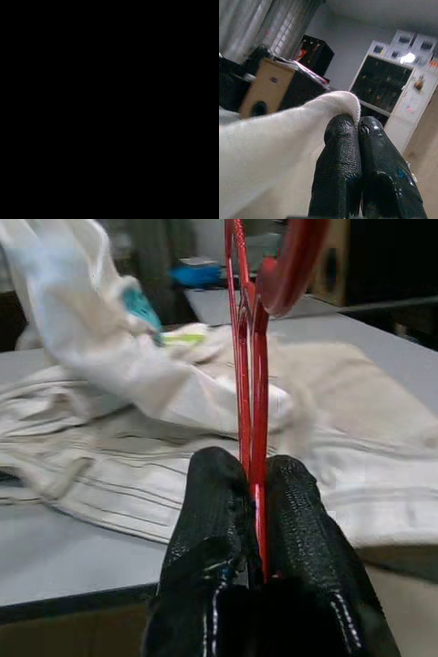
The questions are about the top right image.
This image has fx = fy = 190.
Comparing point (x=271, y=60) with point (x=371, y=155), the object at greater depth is point (x=271, y=60).
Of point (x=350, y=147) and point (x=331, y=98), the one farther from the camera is point (x=331, y=98).
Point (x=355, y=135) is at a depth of seven centimetres.
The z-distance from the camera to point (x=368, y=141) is seven centimetres.
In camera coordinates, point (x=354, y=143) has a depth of seven centimetres.
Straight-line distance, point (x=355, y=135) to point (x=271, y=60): ninety-one centimetres.
